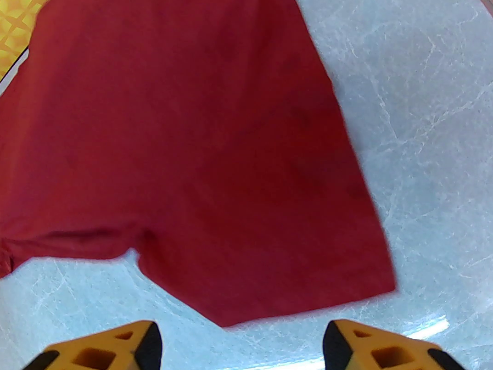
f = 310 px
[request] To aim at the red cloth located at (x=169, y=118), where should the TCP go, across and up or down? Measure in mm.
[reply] left by 62, up by 1
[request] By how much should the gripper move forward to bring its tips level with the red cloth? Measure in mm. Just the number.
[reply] 215
